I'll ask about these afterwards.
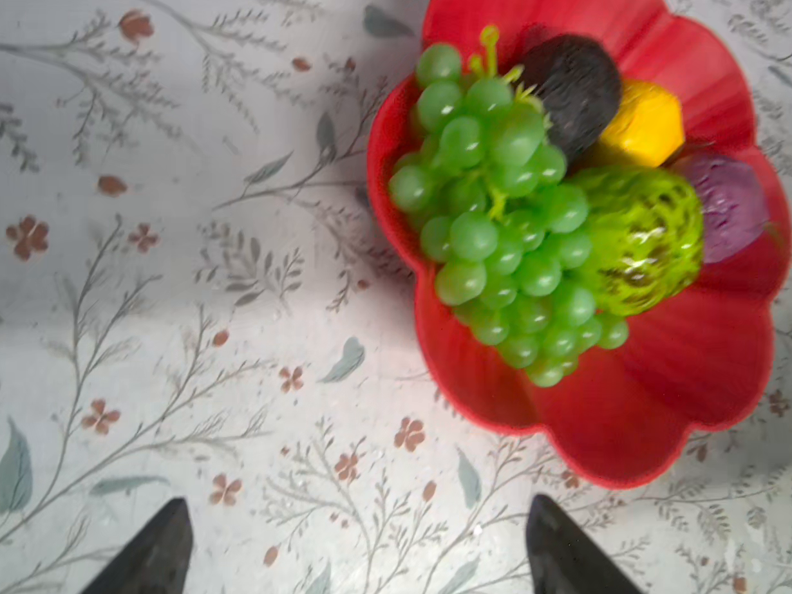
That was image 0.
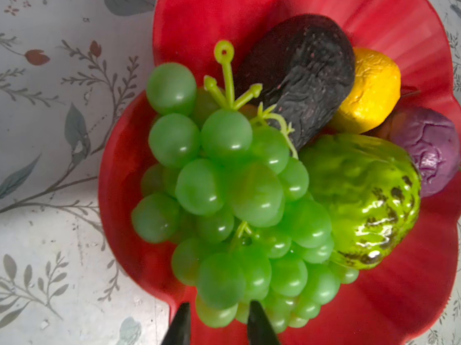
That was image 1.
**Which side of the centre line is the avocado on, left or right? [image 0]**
Right.

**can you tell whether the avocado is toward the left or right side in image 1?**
Right.

